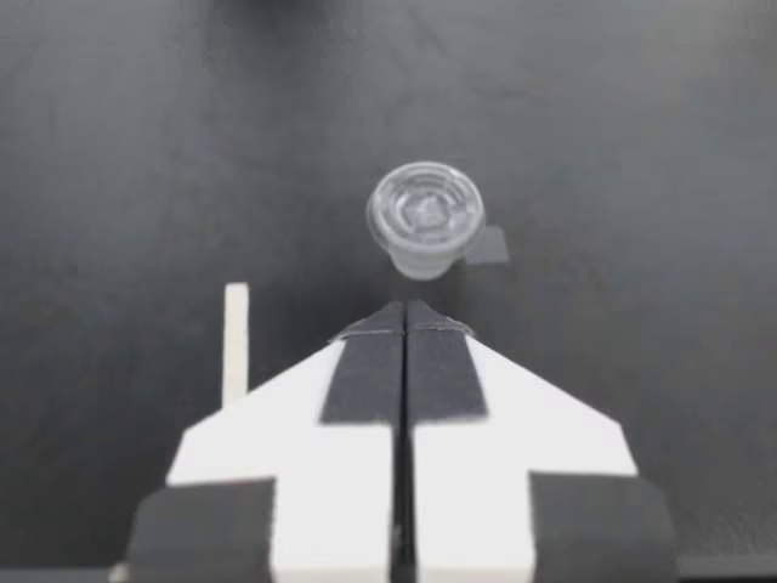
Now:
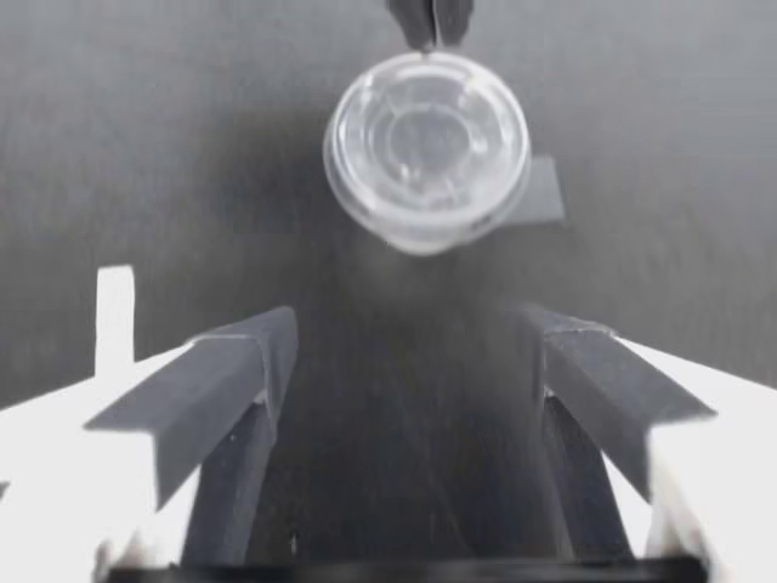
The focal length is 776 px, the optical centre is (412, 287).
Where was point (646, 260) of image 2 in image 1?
[558, 286]
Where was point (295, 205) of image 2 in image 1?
[345, 251]
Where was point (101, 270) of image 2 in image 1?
[227, 285]
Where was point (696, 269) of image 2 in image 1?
[589, 291]
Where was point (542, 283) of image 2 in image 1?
[494, 298]
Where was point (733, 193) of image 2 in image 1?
[613, 249]
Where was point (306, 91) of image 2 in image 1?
[352, 185]
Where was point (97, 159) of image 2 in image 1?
[225, 222]
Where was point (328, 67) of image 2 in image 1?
[365, 172]
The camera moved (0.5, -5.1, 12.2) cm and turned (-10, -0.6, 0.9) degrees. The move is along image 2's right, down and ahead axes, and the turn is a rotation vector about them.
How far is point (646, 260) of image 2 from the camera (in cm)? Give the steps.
In image 1: (558, 286)
Lens distortion: small
Without the rotation = (558, 286) rotated by (10, 0.6, -0.9) degrees = (568, 147)
Disparity in y = 147 - 260 = -113 px
Pixels from centre = 147 - 287 = -140 px
Depth = (focal length × move down - pixels from centre × move ahead) / disparity = (776 × (-5.1) - (-140) × 12.2) / (-113) = (-3957.6 - (-1708)) / (-113) = -2249.6 / (-113) = 19.9 cm
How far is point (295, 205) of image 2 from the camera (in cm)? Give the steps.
In image 1: (345, 251)
Lens distortion: small
Without the rotation = (345, 251) rotated by (10, 0.6, -0.9) degrees = (350, 114)
Disparity in y = 114 - 205 = -91 px
Pixels from centre = 114 - 287 = -173 px
Depth = (focal length × move down - pixels from centre × move ahead) / disparity = (776 × (-5.1) - (-173) × 12.2) / (-91) = (-3957.6 - (-2110.6)) / (-91) = -1847 / (-91) = 20.3 cm
